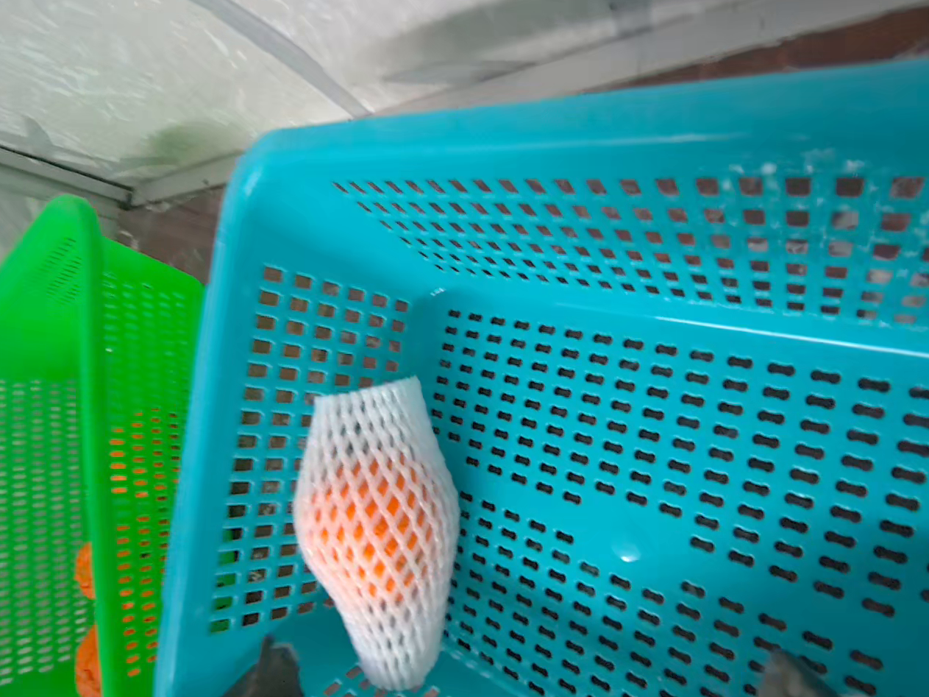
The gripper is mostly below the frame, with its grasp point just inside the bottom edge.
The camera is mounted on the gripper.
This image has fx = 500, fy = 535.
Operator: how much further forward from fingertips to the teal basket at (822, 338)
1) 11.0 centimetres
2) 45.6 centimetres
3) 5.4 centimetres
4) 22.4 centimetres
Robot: 1
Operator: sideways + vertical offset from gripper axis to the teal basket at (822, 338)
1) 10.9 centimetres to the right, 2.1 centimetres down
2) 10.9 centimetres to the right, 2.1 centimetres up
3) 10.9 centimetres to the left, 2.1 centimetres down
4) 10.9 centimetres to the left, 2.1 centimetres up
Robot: 2
